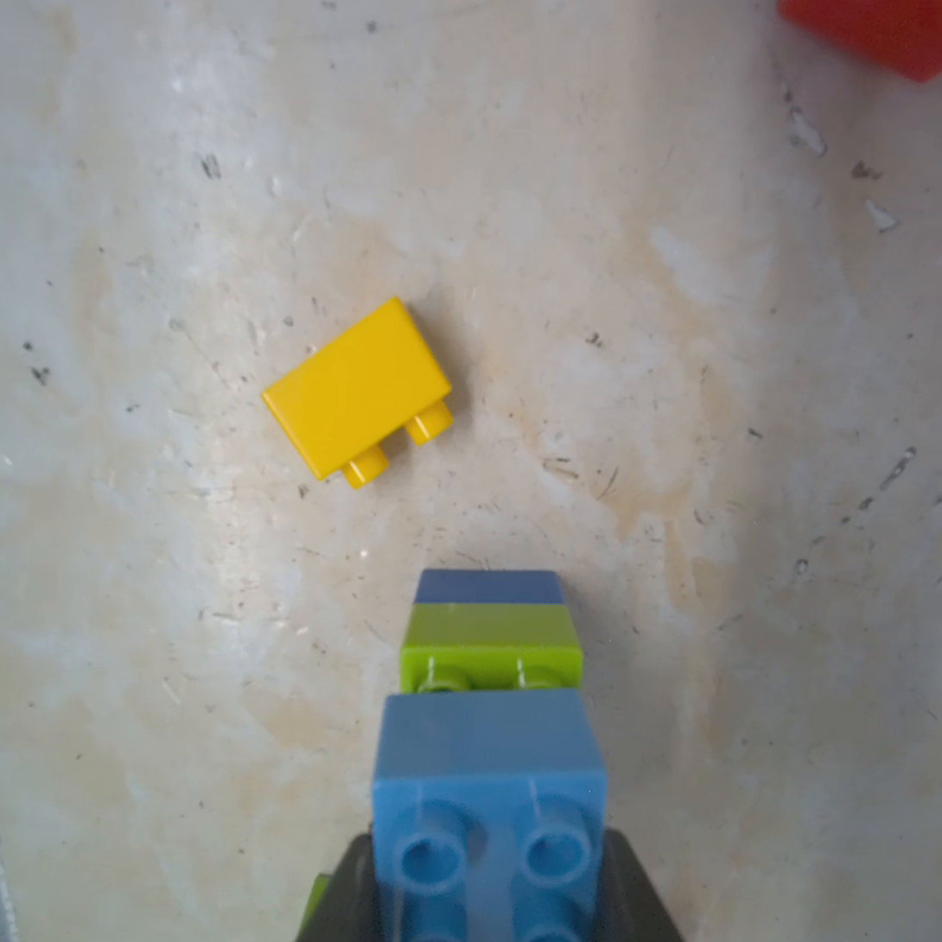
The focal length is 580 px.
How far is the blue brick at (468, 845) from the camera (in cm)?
7.9
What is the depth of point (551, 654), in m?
0.101
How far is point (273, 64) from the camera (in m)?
0.111
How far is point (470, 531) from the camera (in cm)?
13.2
